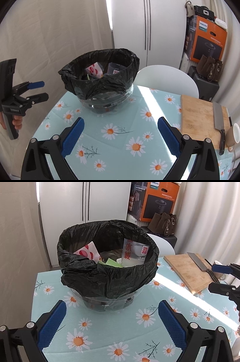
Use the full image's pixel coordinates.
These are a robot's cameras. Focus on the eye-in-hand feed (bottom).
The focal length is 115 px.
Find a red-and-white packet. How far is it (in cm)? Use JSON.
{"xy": [87, 252], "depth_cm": 30.1}
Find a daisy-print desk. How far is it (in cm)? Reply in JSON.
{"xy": [112, 334], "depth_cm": 26.7}
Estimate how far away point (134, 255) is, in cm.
28.0
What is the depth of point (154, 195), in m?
0.915
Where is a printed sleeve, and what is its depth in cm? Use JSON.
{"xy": [135, 255], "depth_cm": 28.0}
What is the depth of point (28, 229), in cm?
66.4
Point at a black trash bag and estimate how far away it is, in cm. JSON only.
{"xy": [106, 267], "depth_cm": 17.1}
